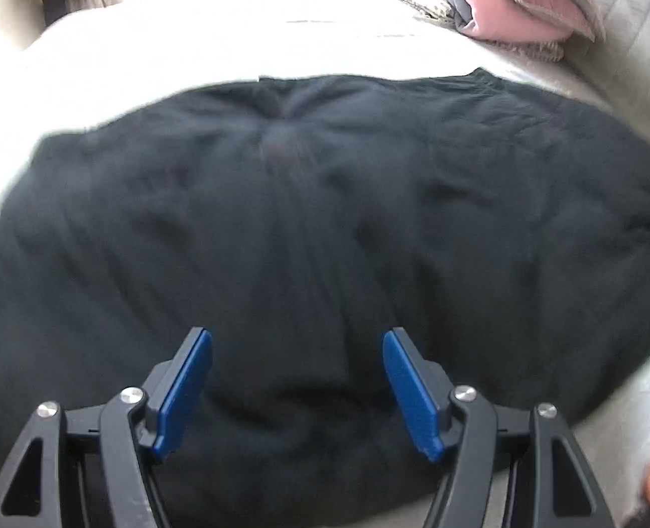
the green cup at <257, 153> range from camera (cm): not in frame
pale bed pixel: <158, 54>
the large black garment at <298, 221> depth (from camera) (cm): 19.5
